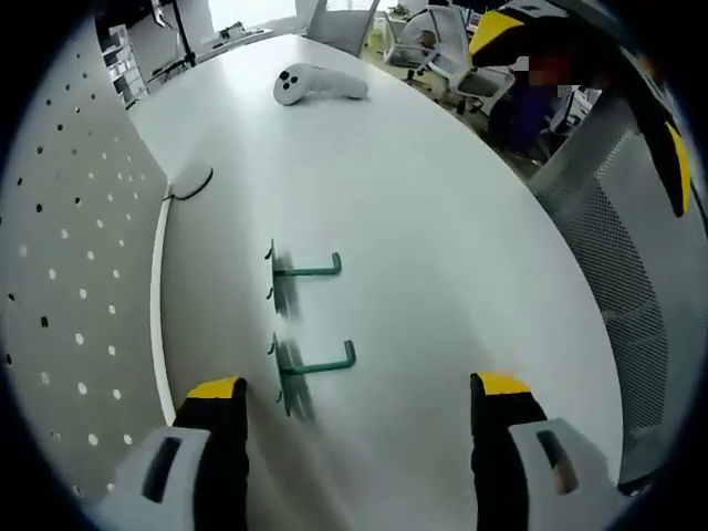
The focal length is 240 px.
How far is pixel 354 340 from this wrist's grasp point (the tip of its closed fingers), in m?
0.012

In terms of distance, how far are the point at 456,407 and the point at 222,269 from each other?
0.176 metres

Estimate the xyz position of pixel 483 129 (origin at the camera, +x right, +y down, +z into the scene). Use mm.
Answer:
(1014, -1126, 1425)

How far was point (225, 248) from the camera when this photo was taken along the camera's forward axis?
15.4cm

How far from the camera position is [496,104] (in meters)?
1.183

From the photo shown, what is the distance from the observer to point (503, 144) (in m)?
1.330

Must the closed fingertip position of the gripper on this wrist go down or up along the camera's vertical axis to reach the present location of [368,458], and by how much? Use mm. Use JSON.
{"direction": "down", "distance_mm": 53}

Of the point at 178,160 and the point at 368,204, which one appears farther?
the point at 178,160

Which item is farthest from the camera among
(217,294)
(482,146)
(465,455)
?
(482,146)

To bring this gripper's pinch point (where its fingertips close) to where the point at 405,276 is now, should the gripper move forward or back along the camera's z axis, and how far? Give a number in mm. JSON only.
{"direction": "forward", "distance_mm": 20}

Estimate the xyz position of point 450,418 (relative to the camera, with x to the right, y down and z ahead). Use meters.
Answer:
(0.053, 0.084, 0.106)

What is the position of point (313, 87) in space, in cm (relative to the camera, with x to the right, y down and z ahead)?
(-5.8, -24.1, 23.6)

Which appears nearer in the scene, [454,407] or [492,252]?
[454,407]

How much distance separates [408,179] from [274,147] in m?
0.138

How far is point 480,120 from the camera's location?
1499 millimetres

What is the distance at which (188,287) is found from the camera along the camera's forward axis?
0.141 metres

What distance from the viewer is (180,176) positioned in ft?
0.642

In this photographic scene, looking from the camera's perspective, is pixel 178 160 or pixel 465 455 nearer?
pixel 465 455

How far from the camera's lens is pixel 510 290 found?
0.139m

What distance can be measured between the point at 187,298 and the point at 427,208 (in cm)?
19.1

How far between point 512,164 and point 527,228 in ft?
5.533

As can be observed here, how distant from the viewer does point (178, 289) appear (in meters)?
0.139

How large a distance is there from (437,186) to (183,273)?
0.217 metres

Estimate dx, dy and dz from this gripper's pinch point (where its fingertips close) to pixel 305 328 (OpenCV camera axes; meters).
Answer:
(-0.027, -0.017, 0.006)

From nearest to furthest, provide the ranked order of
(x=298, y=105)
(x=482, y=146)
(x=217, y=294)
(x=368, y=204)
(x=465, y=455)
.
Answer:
(x=465, y=455)
(x=217, y=294)
(x=368, y=204)
(x=482, y=146)
(x=298, y=105)

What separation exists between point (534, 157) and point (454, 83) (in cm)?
98.9

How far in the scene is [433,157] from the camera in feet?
0.643
